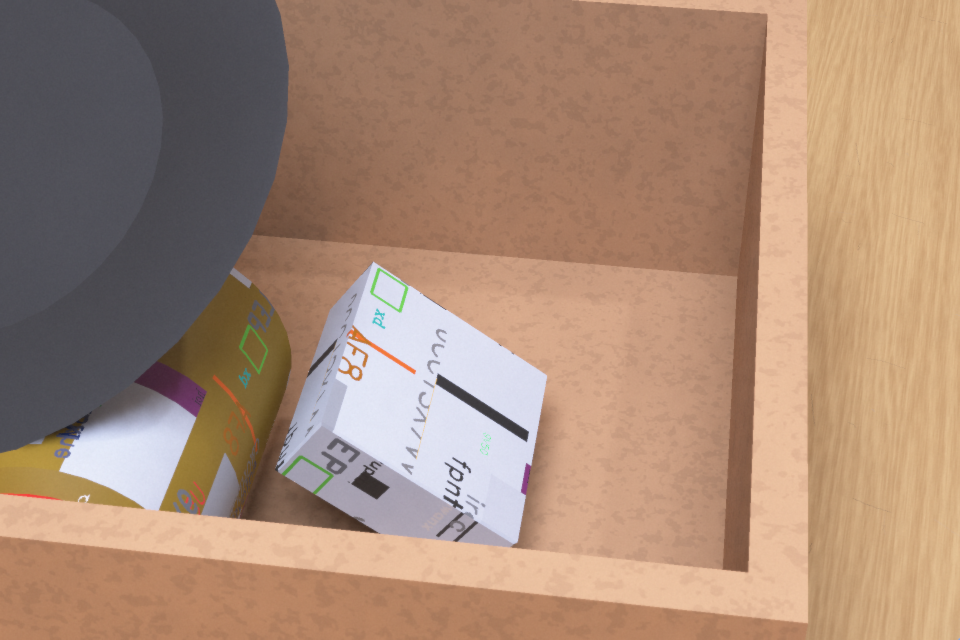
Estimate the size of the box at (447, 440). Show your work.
Actual size ~ 8.2 cm
Opposite edges: (313, 359), (526, 488)
Apparent size = sqrt((526 - 313)**2 + (488 - 359)**2) = 249 px
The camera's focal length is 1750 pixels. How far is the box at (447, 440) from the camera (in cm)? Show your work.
Depth = focal length * actual size / apparent size = 1750 * 8.2 / 249 = 57.6 cm
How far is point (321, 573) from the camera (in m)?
0.41
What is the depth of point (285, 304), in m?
0.68
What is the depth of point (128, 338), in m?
0.49
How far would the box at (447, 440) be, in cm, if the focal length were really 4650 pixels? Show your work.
Depth = focal length * actual size / apparent size = 4650 * 8.2 / 249 = 153.1 cm
